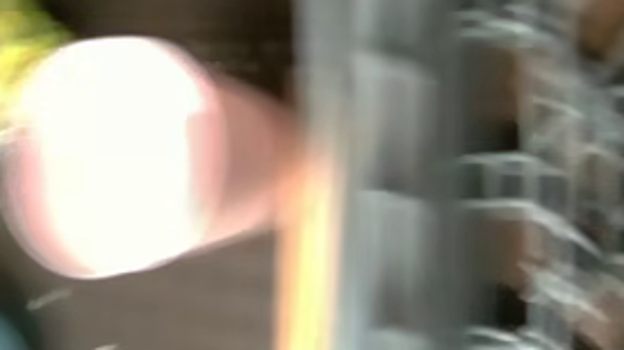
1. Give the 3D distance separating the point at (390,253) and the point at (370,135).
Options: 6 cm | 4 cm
4 cm
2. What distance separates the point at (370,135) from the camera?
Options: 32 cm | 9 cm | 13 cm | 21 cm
21 cm
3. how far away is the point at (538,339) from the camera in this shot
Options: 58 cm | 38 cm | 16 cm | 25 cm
25 cm
